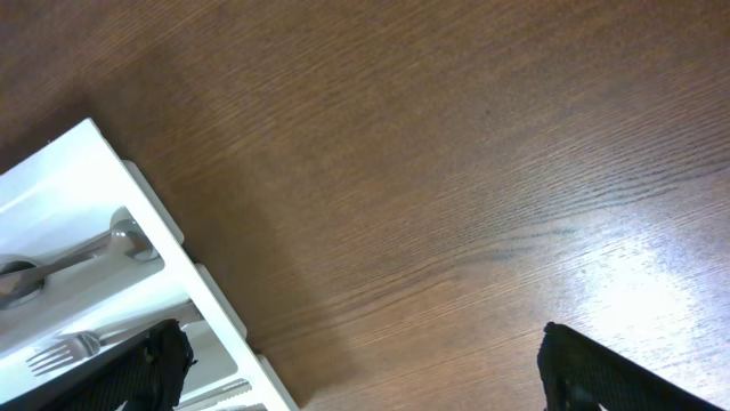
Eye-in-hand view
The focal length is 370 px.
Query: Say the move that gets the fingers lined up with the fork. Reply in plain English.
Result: 26.3 cm left and 19.1 cm down to line up with the fork.
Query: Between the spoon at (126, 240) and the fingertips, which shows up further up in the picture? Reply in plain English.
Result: The spoon at (126, 240) is further up in the picture.
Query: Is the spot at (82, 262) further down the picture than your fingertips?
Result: No.
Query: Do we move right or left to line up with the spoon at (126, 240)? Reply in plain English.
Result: Left, judging by the image.
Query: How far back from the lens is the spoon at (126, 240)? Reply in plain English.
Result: I'd say 32.1 cm.
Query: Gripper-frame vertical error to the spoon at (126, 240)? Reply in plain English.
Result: The gripper's vertical error to the spoon at (126, 240), expressed in its own frame, is 9.1 cm down.
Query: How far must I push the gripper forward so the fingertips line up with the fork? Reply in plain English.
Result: Still 18.1 cm.
